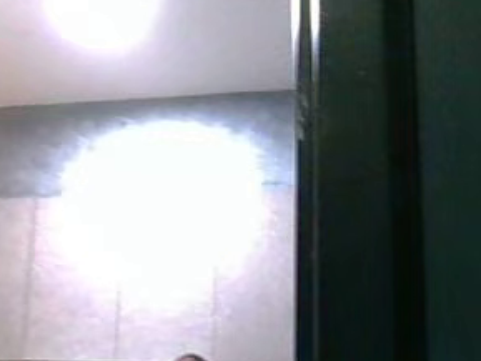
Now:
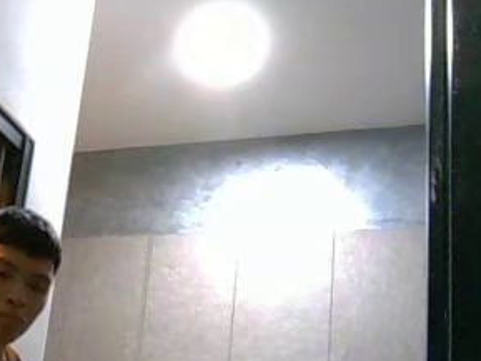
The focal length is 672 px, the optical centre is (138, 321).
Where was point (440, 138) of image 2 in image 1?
[313, 77]
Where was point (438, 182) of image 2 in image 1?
[311, 121]
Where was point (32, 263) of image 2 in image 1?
out of view
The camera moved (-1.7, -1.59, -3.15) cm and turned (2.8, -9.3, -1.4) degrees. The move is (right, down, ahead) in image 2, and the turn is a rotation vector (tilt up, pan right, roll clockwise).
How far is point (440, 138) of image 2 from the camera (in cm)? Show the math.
Same point in image 1: (313, 77)
Lens distortion: small
With the camera's turn undone = (313, 77) rotated by (-2.8, 9.3, 1.4) degrees = (438, 106)
Disparity in y = 106 − 138 = -32 px
Pixels from centre = 106 − 321 = -215 px
Depth = (focal length × move down − pixels from centre × move ahead) ÷ disparity = (672 × (-1.59) − (-215) × (-3.15)) ÷ (-32) = (-1068.48 − 677.25) ÷ (-32) = -1745.73 ÷ (-32) = 54.6 cm
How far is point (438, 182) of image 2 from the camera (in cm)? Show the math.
Same point in image 1: (311, 121)
Lens distortion: small
With the camera's turn undone = (311, 121) rotated by (-2.8, 9.3, 1.4) degrees = (435, 152)
Disparity in y = 152 − 182 = -30 px
Pixels from centre = 152 − 321 = -169 px
Depth = (focal length × move down − pixels from centre × move ahead) ÷ disparity = (672 × (-1.59) − (-169) × (-3.15)) ÷ (-30) = (-1068.48 − 532.35) ÷ (-30) = -1600.83 ÷ (-30) = 53.4 cm
